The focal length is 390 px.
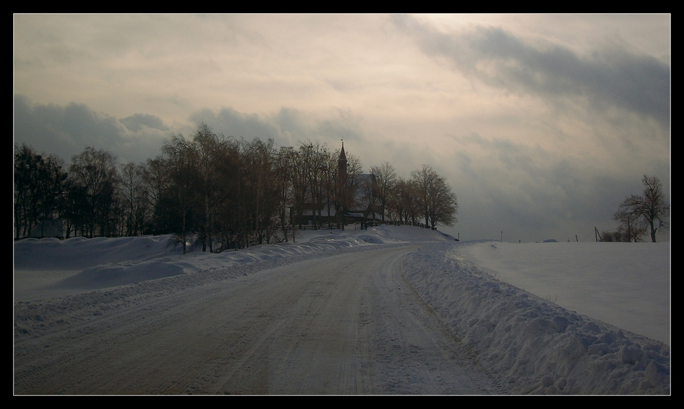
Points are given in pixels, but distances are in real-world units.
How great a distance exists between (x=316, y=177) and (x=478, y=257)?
44.7 metres

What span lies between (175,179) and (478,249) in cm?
2455

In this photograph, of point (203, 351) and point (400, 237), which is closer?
point (203, 351)

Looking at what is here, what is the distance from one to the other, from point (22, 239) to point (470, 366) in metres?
50.1

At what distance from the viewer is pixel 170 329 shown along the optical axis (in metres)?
7.17

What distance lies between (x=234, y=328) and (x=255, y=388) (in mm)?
2848

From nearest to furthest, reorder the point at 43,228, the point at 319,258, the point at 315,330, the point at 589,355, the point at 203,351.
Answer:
the point at 589,355, the point at 203,351, the point at 315,330, the point at 319,258, the point at 43,228

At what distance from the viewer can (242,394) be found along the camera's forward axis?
4.46 meters

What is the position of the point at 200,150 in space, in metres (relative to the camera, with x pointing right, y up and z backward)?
(-11.21, 4.26, -30.67)

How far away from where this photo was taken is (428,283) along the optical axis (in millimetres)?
13117

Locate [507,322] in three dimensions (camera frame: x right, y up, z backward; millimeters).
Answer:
(2968, -2108, -6945)

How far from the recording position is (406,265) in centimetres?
1952

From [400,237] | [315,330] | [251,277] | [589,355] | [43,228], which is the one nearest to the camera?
[589,355]

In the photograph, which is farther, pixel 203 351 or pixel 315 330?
pixel 315 330

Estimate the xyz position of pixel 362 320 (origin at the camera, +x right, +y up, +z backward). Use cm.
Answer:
(43, -245, -820)

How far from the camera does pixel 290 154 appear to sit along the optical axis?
59.5 m

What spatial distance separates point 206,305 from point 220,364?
427cm

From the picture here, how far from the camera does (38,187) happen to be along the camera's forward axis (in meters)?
44.0

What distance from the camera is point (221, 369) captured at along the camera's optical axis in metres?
5.19

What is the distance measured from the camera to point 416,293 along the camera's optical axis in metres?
11.8

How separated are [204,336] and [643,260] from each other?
17456mm

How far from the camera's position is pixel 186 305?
30.4 feet

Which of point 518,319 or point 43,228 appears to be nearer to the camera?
point 518,319
